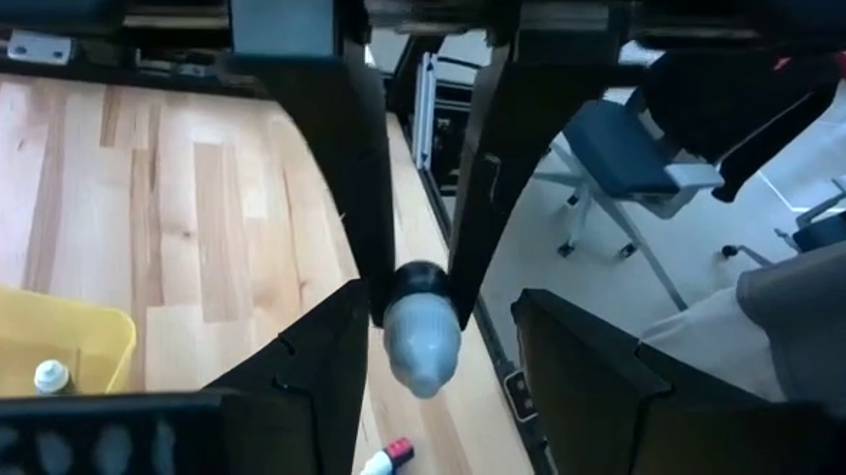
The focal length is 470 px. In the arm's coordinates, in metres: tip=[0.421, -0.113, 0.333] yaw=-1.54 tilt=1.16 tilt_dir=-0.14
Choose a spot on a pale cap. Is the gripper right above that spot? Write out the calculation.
Pale cap: at (421, 339)
Spot straight below the gripper: (449, 302)
Gap right in the picture ≈ -0.008 m
Gap up in the picture ≈ -0.013 m
Picture right, in the arm's axes = (cos(yaw), sin(yaw)) = (cos(-1.54), sin(-1.54)) = (0.031, -1.000)
Picture up, in the arm's axes = (-sin(yaw), cos(yaw)) = (1.000, 0.031)
Move = gap right × picture right + gap up × picture up = -0.008 × (0.031, -1.000) + (-0.013) × (1.000, 0.031) = (-0.013, 0.008) m
Goal = tip + move = (0.421, -0.113) + (-0.013, 0.008) = (0.408, -0.105) m
Distance to move = √((-0.013)² + 0.008²) = 0.015 m
Lined up (within 0.02 m)? 0.015 < 0.02, so yes
